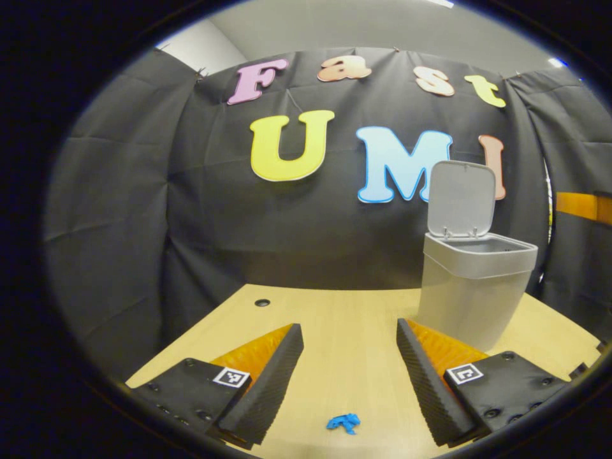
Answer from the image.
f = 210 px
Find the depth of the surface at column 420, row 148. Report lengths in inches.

In camera coordinates, the surface at column 420, row 148 has a depth of 26.0 in.

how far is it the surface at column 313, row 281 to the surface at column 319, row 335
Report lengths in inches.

The segment joining the surface at column 313, row 281 and the surface at column 319, row 335 has a length of 13.7 in.

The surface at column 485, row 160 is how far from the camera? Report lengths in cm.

From the viewpoint of this photo, the surface at column 485, row 160 is 61.4 cm away.

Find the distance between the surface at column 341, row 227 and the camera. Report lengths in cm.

Along the camera's viewing axis, the surface at column 341, row 227 is 78.6 cm out.

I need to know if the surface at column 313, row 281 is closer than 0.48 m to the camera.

no

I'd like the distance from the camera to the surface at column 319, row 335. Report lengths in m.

From where the picture was taken, the surface at column 319, row 335 is about 0.509 m away.

